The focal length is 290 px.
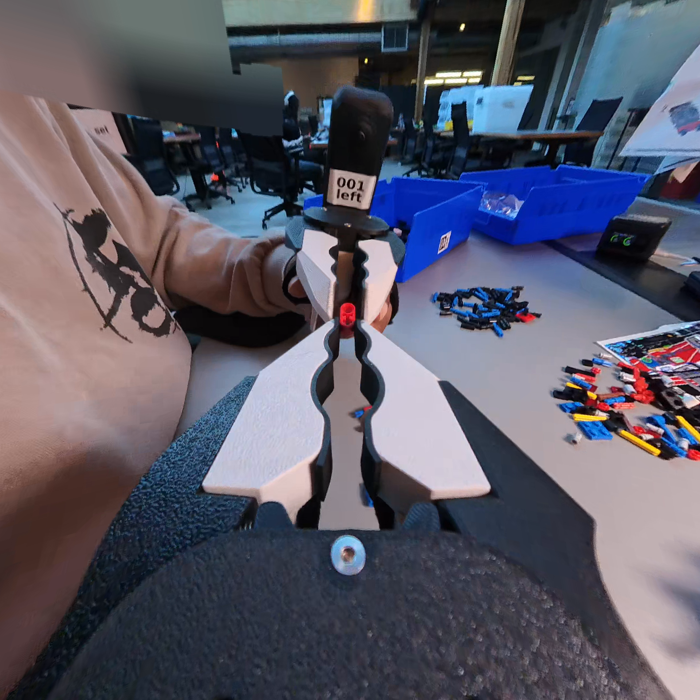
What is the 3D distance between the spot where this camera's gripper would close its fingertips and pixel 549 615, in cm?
12.5

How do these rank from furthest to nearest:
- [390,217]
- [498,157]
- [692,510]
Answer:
[498,157] > [390,217] > [692,510]

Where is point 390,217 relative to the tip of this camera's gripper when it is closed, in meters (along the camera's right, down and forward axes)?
(0.095, -0.295, 0.532)

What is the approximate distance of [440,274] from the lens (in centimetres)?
48.1

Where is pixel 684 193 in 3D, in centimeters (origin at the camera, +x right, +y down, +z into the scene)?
(407.9, -190.3, 357.8)

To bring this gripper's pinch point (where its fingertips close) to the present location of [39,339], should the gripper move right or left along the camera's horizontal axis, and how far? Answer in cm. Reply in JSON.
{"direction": "left", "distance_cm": 18.3}

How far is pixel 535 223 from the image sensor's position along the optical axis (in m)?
0.553

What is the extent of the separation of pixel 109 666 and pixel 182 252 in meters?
0.377

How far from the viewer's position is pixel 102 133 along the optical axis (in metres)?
0.542

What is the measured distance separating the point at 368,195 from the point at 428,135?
489.8 cm

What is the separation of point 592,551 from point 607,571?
0.011 metres

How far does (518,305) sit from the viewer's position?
14.87 inches

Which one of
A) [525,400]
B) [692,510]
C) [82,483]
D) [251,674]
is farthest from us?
[525,400]

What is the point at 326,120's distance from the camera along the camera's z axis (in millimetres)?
4467

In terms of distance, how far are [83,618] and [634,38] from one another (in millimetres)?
6623

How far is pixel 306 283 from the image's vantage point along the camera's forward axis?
0.577 feet

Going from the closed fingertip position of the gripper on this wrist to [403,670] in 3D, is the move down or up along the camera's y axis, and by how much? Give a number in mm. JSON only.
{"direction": "down", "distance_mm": 56}

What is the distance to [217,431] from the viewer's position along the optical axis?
3.03 inches

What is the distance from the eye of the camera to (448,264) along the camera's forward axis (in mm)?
513

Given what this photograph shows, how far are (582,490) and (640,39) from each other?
6.381 meters

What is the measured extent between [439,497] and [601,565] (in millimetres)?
179

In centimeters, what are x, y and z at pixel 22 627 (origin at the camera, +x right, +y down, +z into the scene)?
(-15.1, 12.8, 13.5)

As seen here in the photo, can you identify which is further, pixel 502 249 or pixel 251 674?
pixel 502 249

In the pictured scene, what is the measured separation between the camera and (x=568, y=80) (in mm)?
4739

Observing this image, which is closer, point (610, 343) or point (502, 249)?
point (610, 343)

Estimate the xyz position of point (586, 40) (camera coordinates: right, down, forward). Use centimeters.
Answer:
(359.7, -471.3, 447.5)

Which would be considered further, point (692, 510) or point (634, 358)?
point (634, 358)
